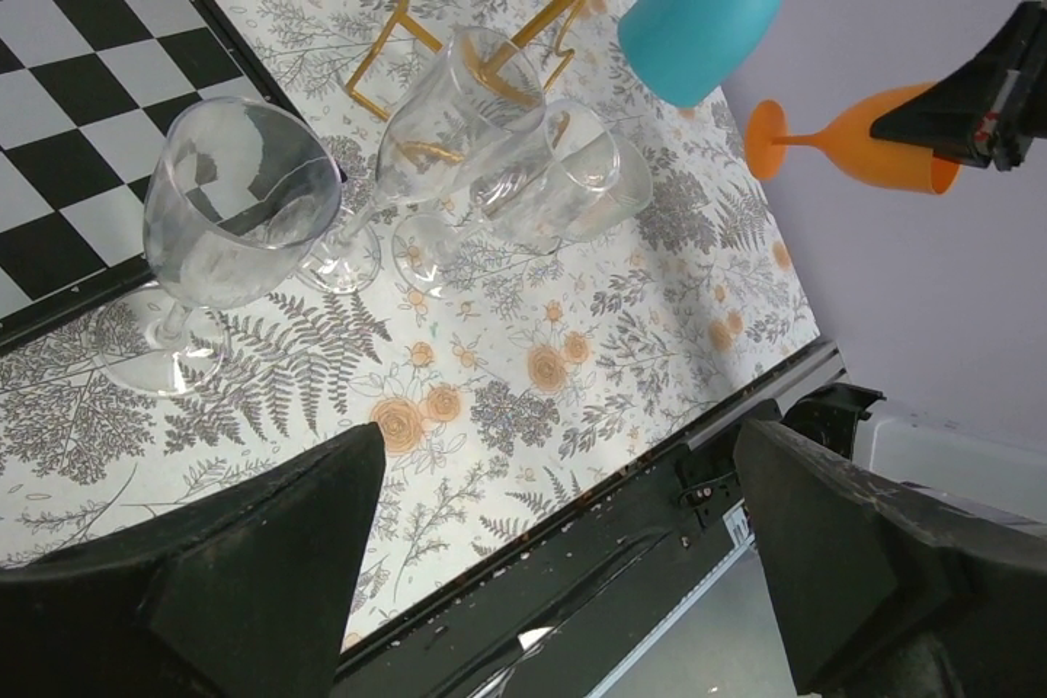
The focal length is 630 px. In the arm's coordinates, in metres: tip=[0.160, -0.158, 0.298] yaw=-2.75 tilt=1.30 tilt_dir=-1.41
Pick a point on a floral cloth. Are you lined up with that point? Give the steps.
Floral cloth: pixel (521, 381)
Going straight down, the gripper lands at: (246, 517)
Offset right in the image ≈ 0.190 m
Offset up in the image ≈ 0.120 m
Image right, in the arm's axes = (cos(yaw), sin(yaw)) = (cos(-2.75), sin(-2.75)) = (-0.924, -0.382)
Image up, in the arm's axes = (-sin(yaw), cos(yaw)) = (0.382, -0.924)
Move = offset right × image right + offset up × image up = 0.190 × (-0.924, -0.382) + 0.120 × (0.382, -0.924) = (-0.130, -0.183) m
Goal = tip + move = (0.160, -0.158) + (-0.130, -0.183) = (0.030, -0.341) m
Distance to move = √((-0.130)² + (-0.183)²) = 0.224 m
Lined up (within 0.02 m)? 0.224 ≥ 0.02, so no
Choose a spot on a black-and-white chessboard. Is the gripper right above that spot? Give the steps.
Black-and-white chessboard: pixel (79, 71)
Going straight down, the gripper lands at: (246, 517)
Offset right in the image ≈ -0.130 m
Offset up in the image ≈ 0.231 m
Image right, in the arm's axes = (cos(yaw), sin(yaw)) = (cos(-2.75), sin(-2.75)) = (-0.924, -0.382)
Image up, in the arm's axes = (-sin(yaw), cos(yaw)) = (0.382, -0.924)
Move = offset right × image right + offset up × image up = -0.130 × (-0.924, -0.382) + 0.231 × (0.382, -0.924) = (0.208, -0.164) m
Goal = tip + move = (0.160, -0.158) + (0.208, -0.164) = (0.368, -0.322) m
Distance to move = √(0.208² + (-0.164)²) = 0.265 m
Lined up (within 0.02 m)? 0.265 ≥ 0.02, so no
